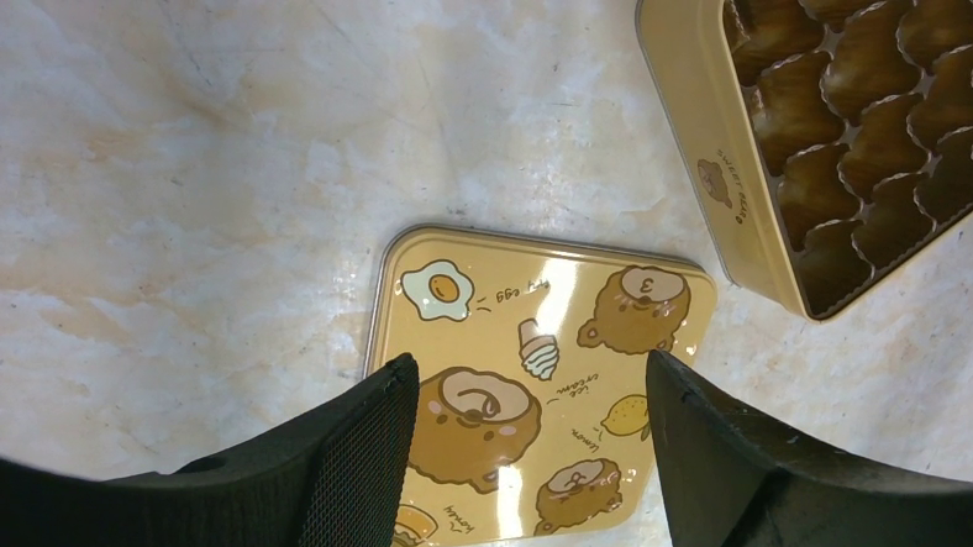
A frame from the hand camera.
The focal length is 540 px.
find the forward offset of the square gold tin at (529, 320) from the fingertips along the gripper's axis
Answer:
8.1 centimeters.
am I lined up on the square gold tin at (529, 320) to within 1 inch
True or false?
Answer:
False.
